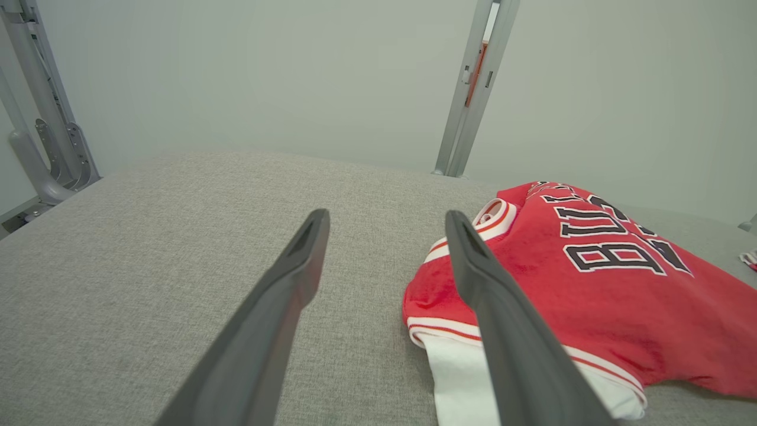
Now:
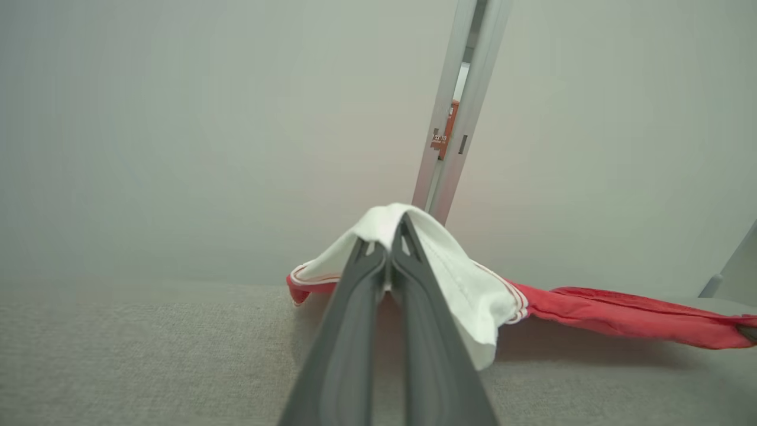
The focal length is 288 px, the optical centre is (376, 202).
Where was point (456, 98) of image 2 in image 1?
[486, 39]
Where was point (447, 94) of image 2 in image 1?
[479, 33]
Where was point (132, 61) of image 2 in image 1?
[250, 18]
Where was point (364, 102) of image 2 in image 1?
[410, 44]
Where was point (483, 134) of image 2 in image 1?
[506, 70]
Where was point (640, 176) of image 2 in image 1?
[657, 112]
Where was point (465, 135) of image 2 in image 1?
[491, 71]
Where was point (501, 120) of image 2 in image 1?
[522, 58]
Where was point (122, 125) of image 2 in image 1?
[242, 65]
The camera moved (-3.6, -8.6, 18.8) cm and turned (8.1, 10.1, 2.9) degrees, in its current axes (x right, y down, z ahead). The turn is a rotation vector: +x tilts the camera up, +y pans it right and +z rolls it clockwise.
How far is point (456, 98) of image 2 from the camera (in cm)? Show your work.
Same point in image 1: (486, 39)
Lens distortion: small
Corrected for the turn = (486, 39) rotated by (-8.1, -10.1, -2.9) degrees = (419, 92)
Disparity in x = 419 - 456 = -37 px
Pixels from centre = 419 - 376 = 43 px
Depth = (focal length · move right - pixels from centre · move ahead) / disparity = (288 · (-3.6) - 43 · 18.8) / (-37) = (-1036.8 - 808.4) / (-37) = -1845.2 / (-37) = 49.9 cm
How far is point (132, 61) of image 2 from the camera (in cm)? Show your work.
Same point in image 1: (250, 18)
Lens distortion: too large to triangulate
Estimated depth ≈ 40.6 cm
